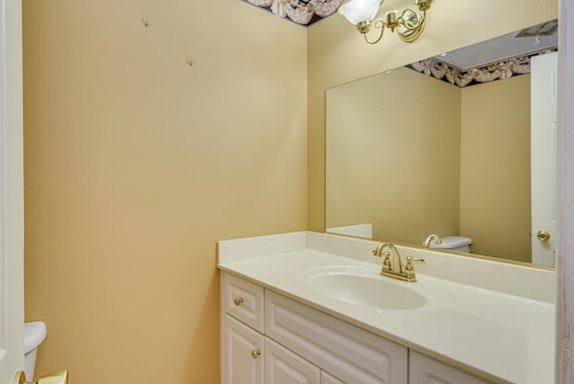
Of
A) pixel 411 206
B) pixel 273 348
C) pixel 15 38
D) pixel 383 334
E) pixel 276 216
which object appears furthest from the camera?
pixel 276 216

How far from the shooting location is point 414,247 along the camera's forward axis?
1.38 meters

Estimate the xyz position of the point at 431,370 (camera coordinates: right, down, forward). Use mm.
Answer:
(358, 443, 755)

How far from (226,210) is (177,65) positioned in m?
0.72

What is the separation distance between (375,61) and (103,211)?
142cm

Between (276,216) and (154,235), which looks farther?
(276,216)

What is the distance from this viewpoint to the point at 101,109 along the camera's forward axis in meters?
1.23

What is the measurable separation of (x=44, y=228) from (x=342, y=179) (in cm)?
135

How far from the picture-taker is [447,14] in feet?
4.08

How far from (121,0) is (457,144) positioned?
1.51 m

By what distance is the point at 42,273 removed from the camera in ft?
3.71

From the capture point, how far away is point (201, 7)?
1.47 metres

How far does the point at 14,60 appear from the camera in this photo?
1.53 feet

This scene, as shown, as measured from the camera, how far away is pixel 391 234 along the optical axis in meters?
1.50

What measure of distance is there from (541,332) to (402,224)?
690 millimetres

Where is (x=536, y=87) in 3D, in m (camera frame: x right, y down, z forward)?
(0.88, -0.37, 1.05)

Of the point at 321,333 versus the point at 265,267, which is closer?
the point at 321,333

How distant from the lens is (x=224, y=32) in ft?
5.07

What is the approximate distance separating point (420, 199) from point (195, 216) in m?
1.07

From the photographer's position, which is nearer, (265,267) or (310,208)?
(265,267)

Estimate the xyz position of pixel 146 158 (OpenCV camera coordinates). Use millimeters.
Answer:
(-604, -144, 1338)

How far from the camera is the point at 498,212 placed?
3.82 ft

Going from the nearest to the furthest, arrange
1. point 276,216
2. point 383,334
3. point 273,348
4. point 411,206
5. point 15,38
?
1. point 15,38
2. point 383,334
3. point 273,348
4. point 411,206
5. point 276,216
